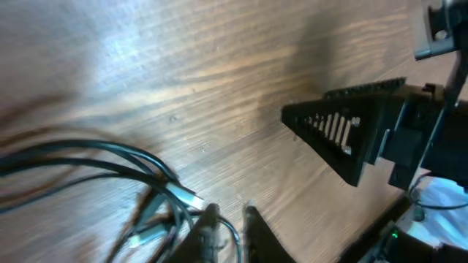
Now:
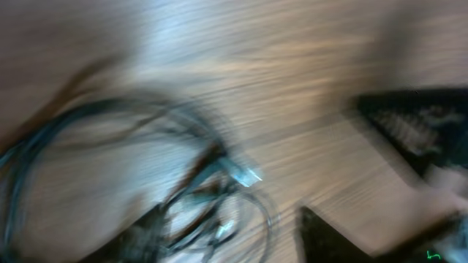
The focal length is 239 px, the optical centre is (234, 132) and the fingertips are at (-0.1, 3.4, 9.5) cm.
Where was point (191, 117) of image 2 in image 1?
[130, 150]
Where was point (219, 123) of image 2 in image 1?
[165, 147]
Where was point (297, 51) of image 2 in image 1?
[232, 68]
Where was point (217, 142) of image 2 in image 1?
[163, 168]
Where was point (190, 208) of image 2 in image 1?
[149, 240]
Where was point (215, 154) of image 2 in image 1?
[162, 181]
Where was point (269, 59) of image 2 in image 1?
[206, 78]
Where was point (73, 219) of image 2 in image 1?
out of view
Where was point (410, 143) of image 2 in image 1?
[341, 144]
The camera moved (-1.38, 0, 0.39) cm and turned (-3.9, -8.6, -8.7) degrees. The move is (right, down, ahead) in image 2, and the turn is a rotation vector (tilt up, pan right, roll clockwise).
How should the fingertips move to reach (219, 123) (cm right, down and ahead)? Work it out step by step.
In image 1: (165, 147)
Lens distortion: small
Corrected for the turn = (165, 147) rotated by (3.9, 8.6, 8.7) degrees = (202, 123)
Parallax in x = 202 - 219 = -17 px
Pixels from centre = 202 - 234 = -32 px
Depth = (focal length * move right - pixels from centre * move ahead) / parallax = (239 * (-1.38) - (-32) * 0.39) / (-17) = (-329.82 - (-12.48)) / (-17) = -317.34 / (-17) = 18.7 cm
Right of the camera = (x - centre x) * depth / focal length = (219 - 234) * 18.7 / 239 = -1.2 cm
Down from the camera = (y - centre y) * depth / focal length = (123 - 132) * 18.7 / 239 = -0.7 cm
From the fingertips = (right, down, depth) - fingertips = (-1.2, -0.7, 18.7) - (-0.1, 3.4, 9.5) = (-1.1, -4.1, 9.2) cm
Would closing now pinch that exact spot? no
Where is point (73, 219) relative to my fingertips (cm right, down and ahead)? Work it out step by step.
In image 1: out of view, so can't triangulate
Estimated depth: about 17.1 cm
Right of the camera: about -11.7 cm
Down from the camera: about 6.4 cm
From the fingertips = (right, down, depth) - fingertips = (-11.7, 6.4, 17.1) - (-0.1, 3.4, 9.5) = (-11.6, 3.0, 7.6) cm
Would closing now pinch that exact spot? no
